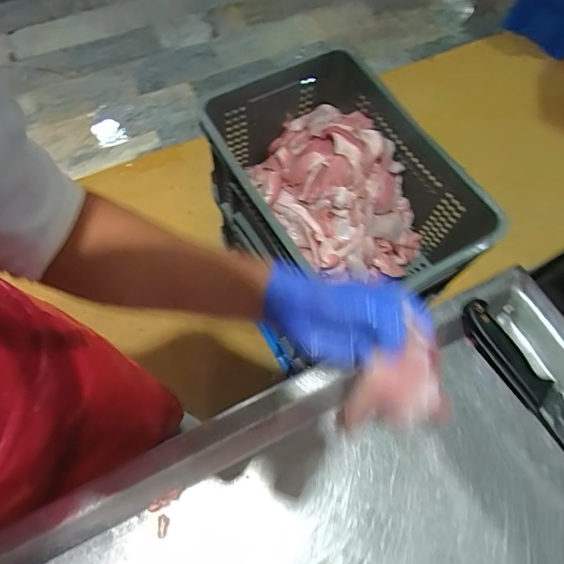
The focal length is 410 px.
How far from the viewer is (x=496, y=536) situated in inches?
17.23

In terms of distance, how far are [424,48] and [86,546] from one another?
8.448ft

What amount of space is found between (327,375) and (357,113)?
0.629 meters

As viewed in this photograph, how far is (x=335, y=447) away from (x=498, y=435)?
0.616 ft

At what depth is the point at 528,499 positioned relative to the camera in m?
0.449

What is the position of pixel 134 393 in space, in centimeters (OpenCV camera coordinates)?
(-25.1, 19.0, 70.5)

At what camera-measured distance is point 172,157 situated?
5.375ft

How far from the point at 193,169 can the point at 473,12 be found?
1.632 meters

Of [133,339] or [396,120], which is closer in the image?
[396,120]

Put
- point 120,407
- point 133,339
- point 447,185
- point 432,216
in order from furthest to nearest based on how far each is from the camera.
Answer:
point 133,339
point 432,216
point 447,185
point 120,407

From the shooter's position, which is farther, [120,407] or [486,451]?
[120,407]

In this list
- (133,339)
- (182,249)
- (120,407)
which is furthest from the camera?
(133,339)

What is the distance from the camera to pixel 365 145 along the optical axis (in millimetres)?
804

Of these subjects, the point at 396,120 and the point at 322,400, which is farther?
the point at 396,120

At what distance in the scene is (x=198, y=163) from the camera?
5.205 ft

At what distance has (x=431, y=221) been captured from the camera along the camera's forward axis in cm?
86.0

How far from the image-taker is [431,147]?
0.756 meters

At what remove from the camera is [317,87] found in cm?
90.1

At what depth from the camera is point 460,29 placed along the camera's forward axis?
2.146 metres

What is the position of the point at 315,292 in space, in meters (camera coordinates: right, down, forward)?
(0.028, 0.009, 0.336)

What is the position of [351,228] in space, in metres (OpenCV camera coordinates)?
(0.146, -0.111, 0.862)

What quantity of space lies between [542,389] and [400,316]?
0.275 meters

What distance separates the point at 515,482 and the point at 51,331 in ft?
1.811
